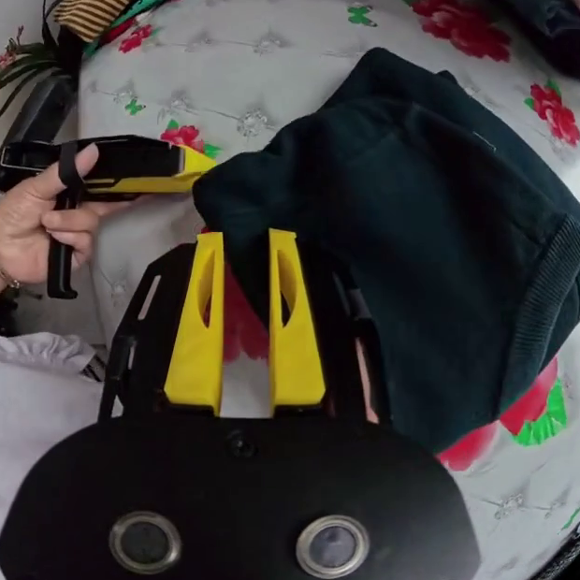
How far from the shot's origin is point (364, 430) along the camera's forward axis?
0.06 metres

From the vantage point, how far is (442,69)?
0.20m

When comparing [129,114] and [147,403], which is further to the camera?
[129,114]

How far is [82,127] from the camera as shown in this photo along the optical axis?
285 mm

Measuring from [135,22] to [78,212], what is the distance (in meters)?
0.51

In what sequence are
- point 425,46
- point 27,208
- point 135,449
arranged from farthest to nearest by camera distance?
point 425,46
point 27,208
point 135,449

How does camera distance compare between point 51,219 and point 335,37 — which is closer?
point 51,219

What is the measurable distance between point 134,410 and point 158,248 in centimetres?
23.0

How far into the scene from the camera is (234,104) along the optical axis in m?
0.24

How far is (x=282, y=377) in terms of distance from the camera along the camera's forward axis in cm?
6.9

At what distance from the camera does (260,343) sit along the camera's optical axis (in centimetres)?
22.1

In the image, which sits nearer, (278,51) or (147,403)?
(147,403)

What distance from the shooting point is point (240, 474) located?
0.05m

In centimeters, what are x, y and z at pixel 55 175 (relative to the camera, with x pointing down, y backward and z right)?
(-7.7, -12.4, -16.5)

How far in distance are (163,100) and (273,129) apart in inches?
7.04

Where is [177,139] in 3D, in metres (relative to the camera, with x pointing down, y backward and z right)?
(-0.172, -0.250, -0.127)

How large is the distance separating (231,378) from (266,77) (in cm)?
32.2

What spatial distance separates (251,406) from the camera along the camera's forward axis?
224 mm

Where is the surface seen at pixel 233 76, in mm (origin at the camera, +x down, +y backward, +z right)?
(-257, -245, -58)

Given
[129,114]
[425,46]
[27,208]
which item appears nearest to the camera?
[27,208]

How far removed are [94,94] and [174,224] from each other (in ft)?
1.15

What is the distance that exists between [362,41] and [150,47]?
1.165 ft

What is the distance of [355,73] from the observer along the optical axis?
192 mm
